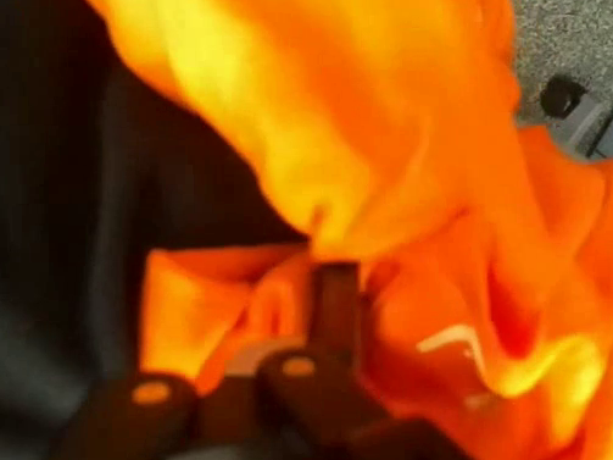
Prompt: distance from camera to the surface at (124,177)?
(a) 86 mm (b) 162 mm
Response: b

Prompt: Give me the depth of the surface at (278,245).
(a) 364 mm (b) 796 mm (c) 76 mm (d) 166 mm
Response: d

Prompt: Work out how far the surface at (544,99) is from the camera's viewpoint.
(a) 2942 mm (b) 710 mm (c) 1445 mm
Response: c

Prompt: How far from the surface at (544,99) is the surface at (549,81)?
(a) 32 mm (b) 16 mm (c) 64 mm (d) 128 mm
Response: a

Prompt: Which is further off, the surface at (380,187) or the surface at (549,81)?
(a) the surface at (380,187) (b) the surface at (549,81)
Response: b

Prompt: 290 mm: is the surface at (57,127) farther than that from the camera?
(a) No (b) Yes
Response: a

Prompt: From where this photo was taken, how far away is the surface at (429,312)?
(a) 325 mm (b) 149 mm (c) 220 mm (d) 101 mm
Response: b

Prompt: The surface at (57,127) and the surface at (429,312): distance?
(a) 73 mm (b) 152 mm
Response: a

